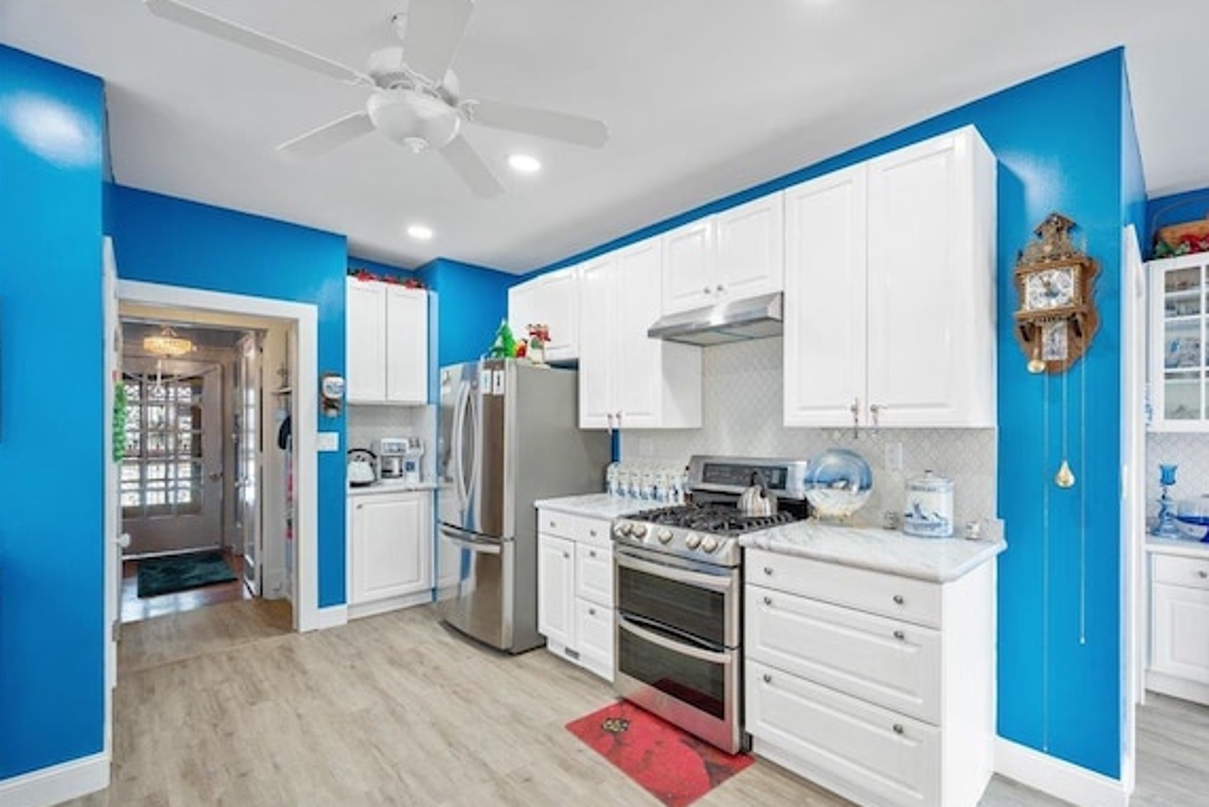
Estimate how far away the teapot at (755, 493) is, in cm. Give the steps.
Endpoints: (757, 469), (757, 517)
Real size: about 24.9 cm
Size in the image = 517 - 469 = 48 px
Focal length: about 580 px
Distance = focal length * real size / size in the image = 580 * 24.9 / 48 = 300.9 cm
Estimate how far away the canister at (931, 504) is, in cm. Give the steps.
Endpoints: (928, 471), (928, 537)
Real size: about 27.5 cm
Size in the image = 537 - 471 = 66 px
Distance = focal length * real size / size in the image = 580 * 27.5 / 66 = 241.7 cm
